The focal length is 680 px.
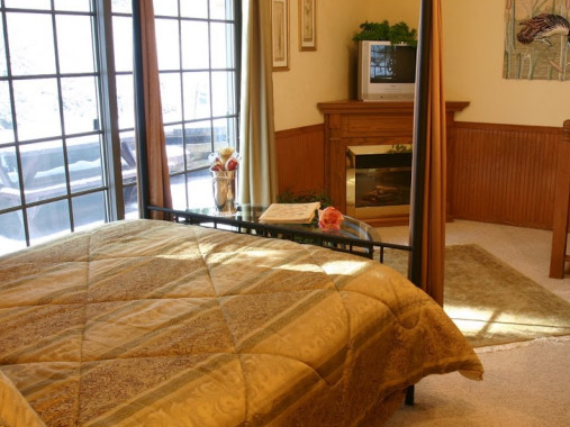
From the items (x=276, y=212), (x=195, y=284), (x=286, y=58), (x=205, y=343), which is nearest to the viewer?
(x=205, y=343)

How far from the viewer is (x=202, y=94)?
196 inches

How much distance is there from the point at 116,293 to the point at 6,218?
1529 mm

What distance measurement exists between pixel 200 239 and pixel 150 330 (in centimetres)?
98

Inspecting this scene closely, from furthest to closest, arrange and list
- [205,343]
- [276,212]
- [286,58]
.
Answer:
[286,58] > [276,212] > [205,343]

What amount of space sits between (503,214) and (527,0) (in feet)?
6.48

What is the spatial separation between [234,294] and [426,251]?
102 cm

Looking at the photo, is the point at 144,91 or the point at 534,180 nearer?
the point at 144,91

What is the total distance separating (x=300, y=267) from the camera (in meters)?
2.73

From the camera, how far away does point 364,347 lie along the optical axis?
2.39 m

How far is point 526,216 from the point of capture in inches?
247

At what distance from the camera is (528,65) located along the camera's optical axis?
6.00 meters

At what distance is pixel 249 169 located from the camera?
4.97 m

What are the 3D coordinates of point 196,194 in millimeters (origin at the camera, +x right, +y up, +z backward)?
(-646, 136, -5047)

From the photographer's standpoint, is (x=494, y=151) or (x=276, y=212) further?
(x=494, y=151)

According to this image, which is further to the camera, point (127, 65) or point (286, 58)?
point (286, 58)

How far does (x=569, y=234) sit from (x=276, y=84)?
296cm

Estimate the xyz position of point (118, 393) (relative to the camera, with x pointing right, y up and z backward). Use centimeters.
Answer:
(-43, -47, -180)

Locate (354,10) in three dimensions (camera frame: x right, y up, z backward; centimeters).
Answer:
(67, 194, -645)

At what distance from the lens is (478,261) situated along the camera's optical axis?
5.25 meters

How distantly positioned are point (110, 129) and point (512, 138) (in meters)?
3.77

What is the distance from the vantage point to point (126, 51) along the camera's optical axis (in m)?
4.28

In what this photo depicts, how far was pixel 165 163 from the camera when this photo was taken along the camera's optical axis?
4219 millimetres
